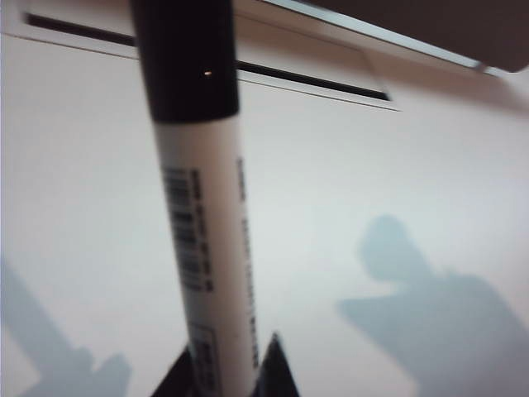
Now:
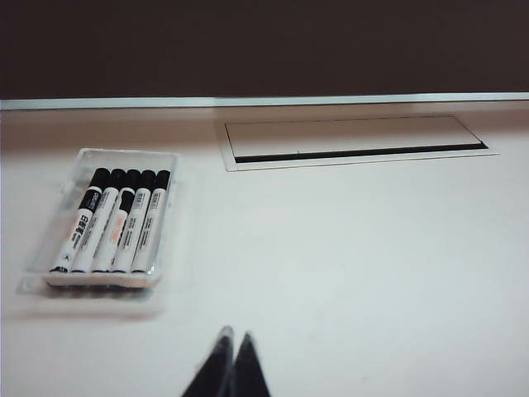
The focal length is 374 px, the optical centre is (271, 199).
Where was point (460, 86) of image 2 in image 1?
[377, 16]
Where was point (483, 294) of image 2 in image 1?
[344, 292]
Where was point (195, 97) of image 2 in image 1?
out of view
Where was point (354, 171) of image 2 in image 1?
hidden
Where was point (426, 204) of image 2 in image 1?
[304, 156]
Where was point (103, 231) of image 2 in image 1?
out of view
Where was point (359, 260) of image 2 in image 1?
hidden
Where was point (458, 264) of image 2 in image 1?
[324, 245]
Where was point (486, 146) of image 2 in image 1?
[389, 98]
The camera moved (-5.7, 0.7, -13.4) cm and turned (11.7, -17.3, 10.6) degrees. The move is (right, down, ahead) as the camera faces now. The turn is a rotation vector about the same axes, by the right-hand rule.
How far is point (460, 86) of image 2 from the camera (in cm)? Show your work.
Match in image 1: (377, 16)
Lens distortion: small
Without the rotation = (377, 16) rotated by (-11.7, 17.3, -10.6) degrees = (466, 60)
Parallax in y = 60 − 86 = -26 px
Pixels from centre = 60 − 199 = -139 px
Depth = (focal length × move down − pixels from centre × move ahead) / parallax = (374 × 0.7 − (-139) × (-13.4)) / (-26) = (261.8 − 1862.6) / (-26) = -1600.8 / (-26) = 61.6 cm
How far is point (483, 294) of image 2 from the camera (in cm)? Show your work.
Match in image 1: (344, 292)
Lens distortion: small
Without the rotation = (344, 292) rotated by (-11.7, 17.3, -10.6) degrees = (513, 367)
Parallax in y = 367 − 294 = 73 px
Pixels from centre = 367 − 199 = 168 px
Depth = (focal length × move down − pixels from centre × move ahead) / parallax = (374 × 0.7 − 168 × (-13.4)) / 73 = (261.8 − (-2251.2)) / 73 = 2513 / 73 = 34.4 cm
